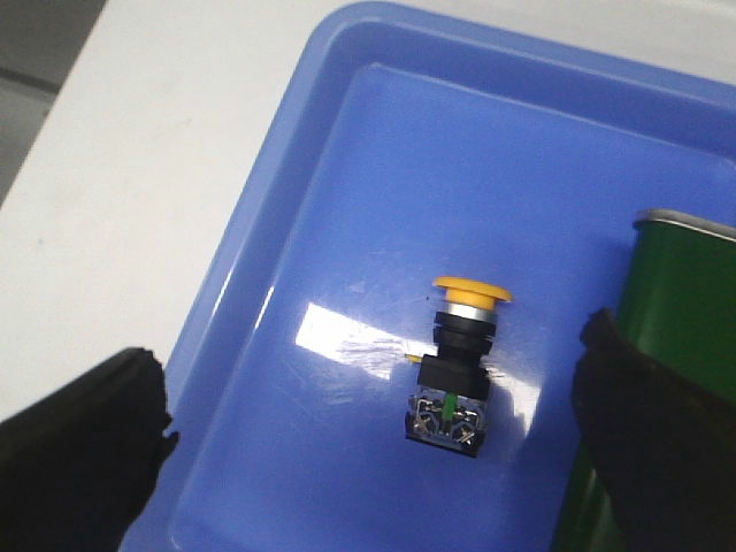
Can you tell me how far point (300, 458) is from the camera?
28.4cm

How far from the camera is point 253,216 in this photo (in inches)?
11.36

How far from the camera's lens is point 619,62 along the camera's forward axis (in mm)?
282

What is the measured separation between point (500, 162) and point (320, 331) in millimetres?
134

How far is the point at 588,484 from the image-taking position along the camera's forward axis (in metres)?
0.21

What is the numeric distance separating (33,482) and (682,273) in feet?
0.73

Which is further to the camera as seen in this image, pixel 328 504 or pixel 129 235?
pixel 129 235

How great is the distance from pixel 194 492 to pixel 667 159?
11.64 inches

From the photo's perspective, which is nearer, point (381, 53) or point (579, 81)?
point (579, 81)

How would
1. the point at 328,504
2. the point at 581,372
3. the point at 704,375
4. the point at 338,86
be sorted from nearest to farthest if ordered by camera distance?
the point at 581,372 → the point at 704,375 → the point at 328,504 → the point at 338,86

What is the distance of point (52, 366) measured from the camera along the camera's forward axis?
312mm

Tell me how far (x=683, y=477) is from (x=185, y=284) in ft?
0.91

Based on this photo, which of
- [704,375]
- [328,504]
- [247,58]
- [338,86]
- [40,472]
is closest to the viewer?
[40,472]

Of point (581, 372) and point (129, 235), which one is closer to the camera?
point (581, 372)

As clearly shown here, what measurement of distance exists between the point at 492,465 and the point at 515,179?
14.7 cm

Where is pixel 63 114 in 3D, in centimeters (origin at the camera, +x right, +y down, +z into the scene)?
(-18.8, -8.4, 35.0)

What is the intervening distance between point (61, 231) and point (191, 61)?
0.13 metres

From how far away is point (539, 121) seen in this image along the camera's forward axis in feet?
1.02

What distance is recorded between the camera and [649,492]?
86 millimetres

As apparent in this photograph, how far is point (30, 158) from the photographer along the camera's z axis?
345 millimetres

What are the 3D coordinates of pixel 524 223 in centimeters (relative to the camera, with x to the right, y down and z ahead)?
(8.3, -1.4, 29.9)

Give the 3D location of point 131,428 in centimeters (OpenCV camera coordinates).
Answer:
(-3.8, 2.9, 9.2)

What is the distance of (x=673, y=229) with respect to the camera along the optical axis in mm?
225
